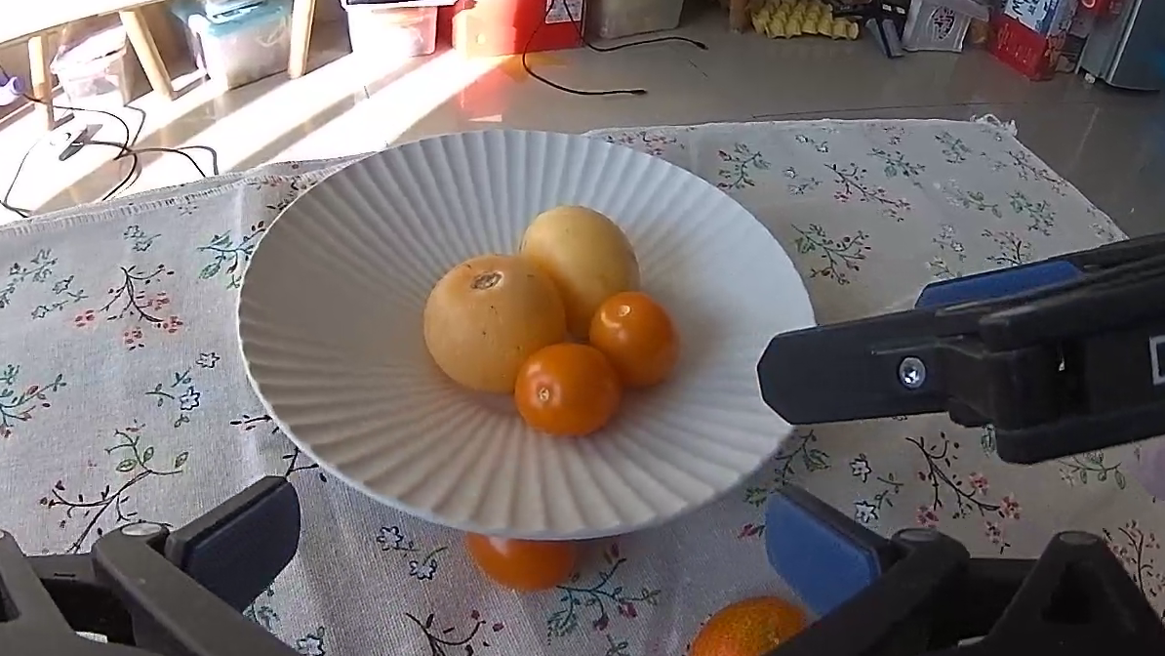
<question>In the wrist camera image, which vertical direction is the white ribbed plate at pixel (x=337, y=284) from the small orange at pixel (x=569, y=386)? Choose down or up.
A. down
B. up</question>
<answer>B.</answer>
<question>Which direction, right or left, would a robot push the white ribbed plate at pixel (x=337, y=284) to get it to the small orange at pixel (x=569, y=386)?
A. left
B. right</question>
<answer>B.</answer>
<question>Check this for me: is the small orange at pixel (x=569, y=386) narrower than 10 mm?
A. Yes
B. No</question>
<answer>B.</answer>
